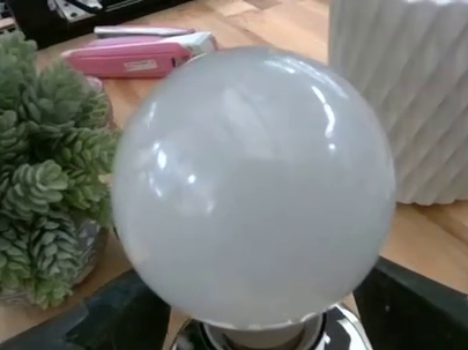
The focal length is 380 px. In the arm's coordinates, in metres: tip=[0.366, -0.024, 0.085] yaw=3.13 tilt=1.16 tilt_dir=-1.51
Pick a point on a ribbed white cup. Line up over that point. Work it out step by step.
Ribbed white cup: at (458, 80)
Going straight down, the gripper lands at: (269, 270)
Error right in the image ~ 0.090 m
Error up in the image ~ 0.092 m
Image right, in the arm's axes = (cos(yaw), sin(yaw)) = (cos(3.13), sin(3.13)) = (-1.000, 0.012)
Image up, in the arm's axes = (-sin(yaw), cos(yaw)) = (-0.012, -1.000)
Move = error right * image right + error up * image up = 0.090 * (-1.000, 0.012) + 0.092 * (-0.012, -1.000) = (-0.091, -0.091) m
New position = tip + move = (0.366, -0.024) + (-0.091, -0.091) = (0.275, -0.115) m
Distance to move = sqrt((-0.091)**2 + (-0.091)**2) = 0.129 m
Lined up already (within 0.02 m)? 0.129 >= 0.02, so no
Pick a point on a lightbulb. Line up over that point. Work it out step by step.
Lightbulb: at (253, 184)
Going straight down, the gripper lands at: (269, 270)
Error right in the image ~ 0.001 m
Error up in the image ~ -0.018 m, after correcting for the viewing angle (in raw pixels, the point is above the landing spot)
Image right, in the arm's axes = (cos(yaw), sin(yaw)) = (cos(3.13), sin(3.13)) = (-1.000, 0.012)
Image up, in the arm's axes = (-sin(yaw), cos(yaw)) = (-0.012, -1.000)
Move = error right * image right + error up * image up = 0.001 * (-1.000, 0.012) + (-0.018) * (-0.012, -1.000) = (-0.001, 0.018) m
New position = tip + move = (0.366, -0.024) + (-0.001, 0.018) = (0.365, -0.006) m
Distance to move = sqrt((-0.001)**2 + 0.018**2) = 0.018 m
Lined up already (within 0.02 m)? 0.018 < 0.02, so yes
